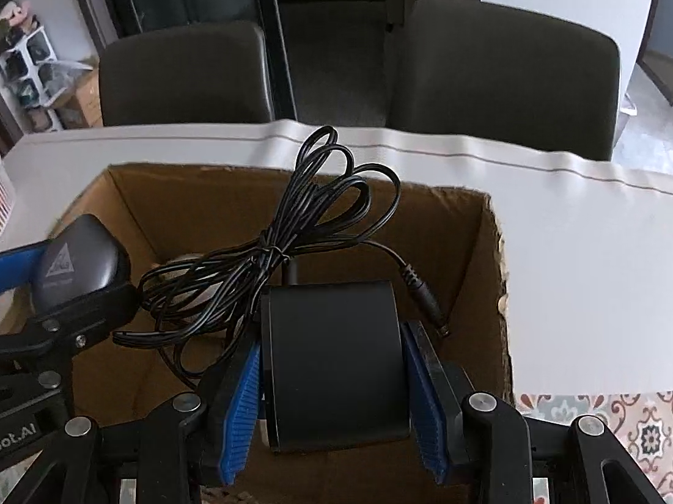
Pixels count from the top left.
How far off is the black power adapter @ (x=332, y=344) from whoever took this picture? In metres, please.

0.104 m.

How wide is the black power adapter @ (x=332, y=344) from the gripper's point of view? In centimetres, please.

I'd put it at 4.0 cm.

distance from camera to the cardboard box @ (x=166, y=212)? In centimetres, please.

Roughly 22.4 cm.

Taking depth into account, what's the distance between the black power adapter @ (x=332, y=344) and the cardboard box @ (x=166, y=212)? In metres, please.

approx 0.166 m

